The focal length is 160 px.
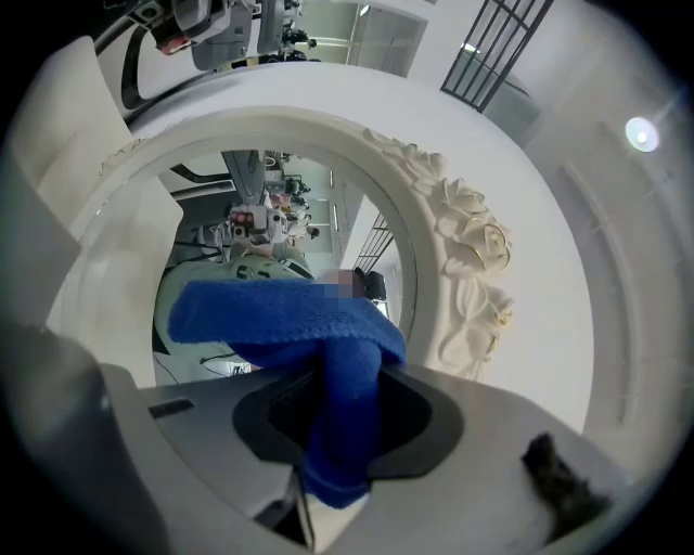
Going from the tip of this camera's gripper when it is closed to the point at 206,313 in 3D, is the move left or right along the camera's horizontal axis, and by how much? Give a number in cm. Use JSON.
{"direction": "left", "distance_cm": 7.7}

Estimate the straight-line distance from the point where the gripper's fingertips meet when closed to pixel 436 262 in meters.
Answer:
0.098

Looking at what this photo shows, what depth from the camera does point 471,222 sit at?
11.6 centimetres

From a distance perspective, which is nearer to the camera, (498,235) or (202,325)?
(202,325)

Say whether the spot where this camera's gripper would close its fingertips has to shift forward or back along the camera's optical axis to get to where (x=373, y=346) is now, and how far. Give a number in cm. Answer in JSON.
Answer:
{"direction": "back", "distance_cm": 2.1}

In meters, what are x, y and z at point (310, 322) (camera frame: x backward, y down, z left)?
(-0.085, 0.024, 0.021)

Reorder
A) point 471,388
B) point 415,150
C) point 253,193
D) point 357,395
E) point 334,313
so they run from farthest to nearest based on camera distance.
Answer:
1. point 253,193
2. point 415,150
3. point 334,313
4. point 357,395
5. point 471,388

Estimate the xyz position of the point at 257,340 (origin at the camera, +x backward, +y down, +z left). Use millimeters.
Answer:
(-75, 33, 48)

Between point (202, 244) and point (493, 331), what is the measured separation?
168.7cm

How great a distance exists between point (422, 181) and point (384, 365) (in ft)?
0.533

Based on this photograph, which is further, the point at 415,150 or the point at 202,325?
the point at 415,150

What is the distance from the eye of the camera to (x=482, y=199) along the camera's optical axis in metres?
0.120

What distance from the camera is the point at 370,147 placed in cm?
16.1

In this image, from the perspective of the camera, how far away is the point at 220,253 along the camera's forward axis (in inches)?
47.28

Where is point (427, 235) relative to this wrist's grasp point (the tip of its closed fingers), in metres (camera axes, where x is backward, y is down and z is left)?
(-0.022, -0.088, -0.072)

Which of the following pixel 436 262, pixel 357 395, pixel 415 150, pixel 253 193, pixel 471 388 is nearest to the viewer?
pixel 471 388

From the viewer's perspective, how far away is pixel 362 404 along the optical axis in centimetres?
6.8

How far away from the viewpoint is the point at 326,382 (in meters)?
0.076

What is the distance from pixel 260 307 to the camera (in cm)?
8.8

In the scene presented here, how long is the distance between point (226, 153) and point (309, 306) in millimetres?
884

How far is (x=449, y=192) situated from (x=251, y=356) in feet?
0.650

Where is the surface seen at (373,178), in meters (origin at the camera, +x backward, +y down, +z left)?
(-0.173, -0.116, -0.027)

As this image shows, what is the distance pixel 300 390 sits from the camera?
0.068 meters

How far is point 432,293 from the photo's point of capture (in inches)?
4.43

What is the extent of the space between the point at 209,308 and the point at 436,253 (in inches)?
6.36

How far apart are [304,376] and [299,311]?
1.38 inches
